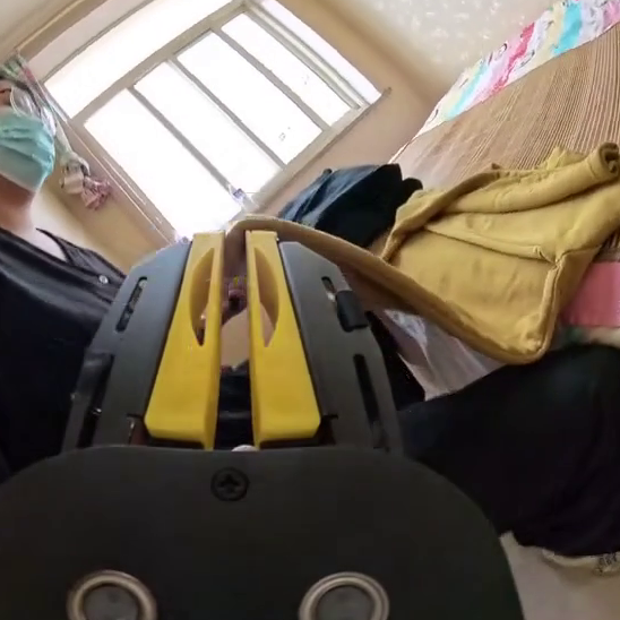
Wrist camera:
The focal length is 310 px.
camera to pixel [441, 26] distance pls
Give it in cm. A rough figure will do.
147 cm.
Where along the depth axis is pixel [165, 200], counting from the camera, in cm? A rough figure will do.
Maybe 196 cm.
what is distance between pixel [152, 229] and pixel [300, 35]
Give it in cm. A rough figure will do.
200 cm or so.
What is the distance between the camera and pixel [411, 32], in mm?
It's 1646 mm away.
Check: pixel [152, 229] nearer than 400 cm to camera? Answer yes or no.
Yes
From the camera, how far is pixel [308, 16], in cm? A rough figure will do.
About 177 cm.
